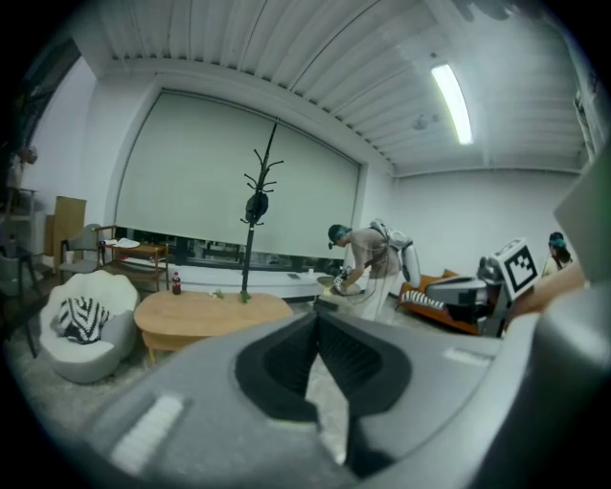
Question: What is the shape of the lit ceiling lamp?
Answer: A long, narrow rectangle

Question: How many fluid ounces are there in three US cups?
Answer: 24 fluid ounces

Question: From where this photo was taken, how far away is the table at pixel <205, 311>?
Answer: 2.4 ft

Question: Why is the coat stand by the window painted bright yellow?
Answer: The coat stand is black, not bright yellow.

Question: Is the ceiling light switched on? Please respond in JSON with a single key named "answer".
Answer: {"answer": "yes"}

